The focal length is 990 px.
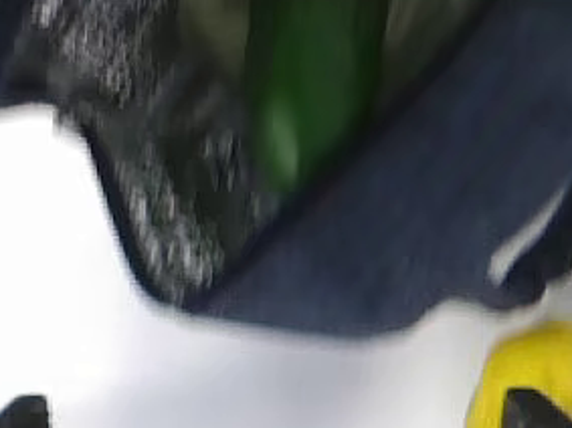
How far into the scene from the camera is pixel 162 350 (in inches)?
15.61

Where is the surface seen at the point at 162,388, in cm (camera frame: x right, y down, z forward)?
(-4.9, 7.0, 39.3)

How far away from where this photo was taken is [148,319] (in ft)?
1.322

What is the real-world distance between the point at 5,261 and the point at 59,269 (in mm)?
33

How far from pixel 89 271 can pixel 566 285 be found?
201 millimetres

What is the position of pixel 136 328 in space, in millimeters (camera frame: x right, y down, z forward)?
(-62, 47, 405)

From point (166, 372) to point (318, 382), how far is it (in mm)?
68

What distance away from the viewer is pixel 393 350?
349 mm

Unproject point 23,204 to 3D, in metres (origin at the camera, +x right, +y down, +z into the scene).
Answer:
(-0.119, -0.004, 0.450)

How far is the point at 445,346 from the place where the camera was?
34.0cm

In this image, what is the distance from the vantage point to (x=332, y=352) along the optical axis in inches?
14.18

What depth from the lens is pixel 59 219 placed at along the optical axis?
43.8 cm

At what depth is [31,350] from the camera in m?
0.429

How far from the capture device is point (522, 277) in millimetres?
324

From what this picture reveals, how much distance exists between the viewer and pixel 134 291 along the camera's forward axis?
41.0 cm
